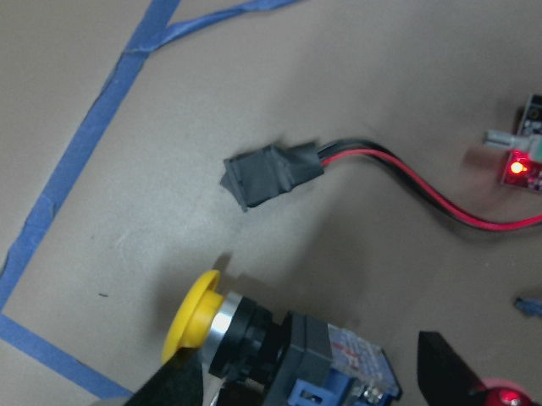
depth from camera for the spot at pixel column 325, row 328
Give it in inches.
Approximately 5.8 in.
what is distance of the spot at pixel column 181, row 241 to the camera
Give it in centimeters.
Roughly 16.3 cm from the viewpoint.
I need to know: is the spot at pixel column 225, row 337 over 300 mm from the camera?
no
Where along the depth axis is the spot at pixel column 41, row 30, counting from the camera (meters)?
Approximately 0.158 m.
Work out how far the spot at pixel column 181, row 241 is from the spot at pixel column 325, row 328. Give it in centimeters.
~6.8 cm
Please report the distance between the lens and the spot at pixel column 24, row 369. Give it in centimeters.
Its depth is about 16.9 cm.
